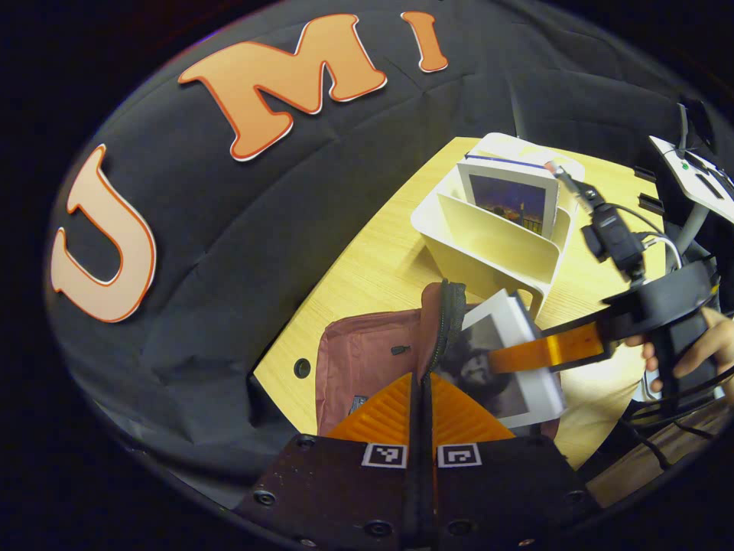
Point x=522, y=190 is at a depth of 26.8 centimetres.
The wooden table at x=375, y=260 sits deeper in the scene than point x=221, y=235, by 21.7 centimetres.
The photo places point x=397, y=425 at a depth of 8.5 centimetres.
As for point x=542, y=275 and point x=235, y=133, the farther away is point x=542, y=275.
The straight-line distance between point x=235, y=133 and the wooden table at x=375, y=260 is 43.0 centimetres.
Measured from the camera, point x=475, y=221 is 36.4 centimetres away.
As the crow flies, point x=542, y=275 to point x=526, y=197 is 16.3 centimetres.
